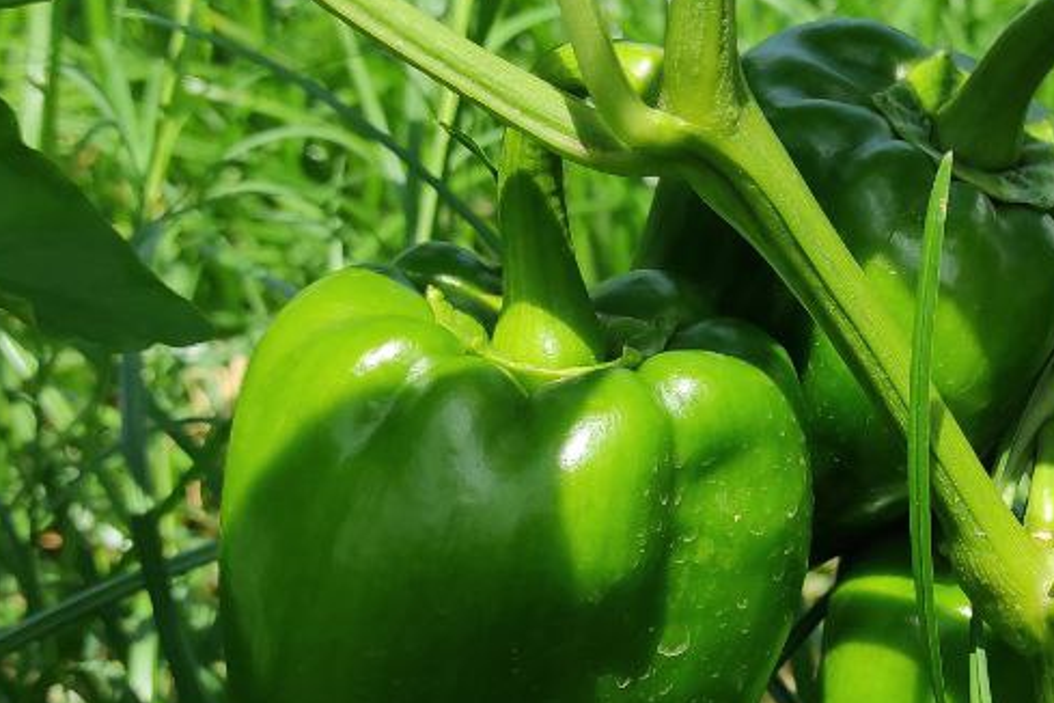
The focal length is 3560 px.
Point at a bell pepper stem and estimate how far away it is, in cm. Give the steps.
Pixel: (871, 359)
Opposite edges: (667, 65), (1042, 624)
Size in the image = √((1042 − 667)² + (624 − 65)²) = 673 px
Physical size ≈ 9.0 cm
Depth = focal length × physical size ÷ size in the image = 3560 × 9.0 ÷ 673 = 47.6 cm
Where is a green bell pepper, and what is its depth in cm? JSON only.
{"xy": [503, 585], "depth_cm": 49.8}
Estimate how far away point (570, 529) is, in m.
0.499
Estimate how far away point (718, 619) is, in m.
0.516
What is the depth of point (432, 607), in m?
0.496
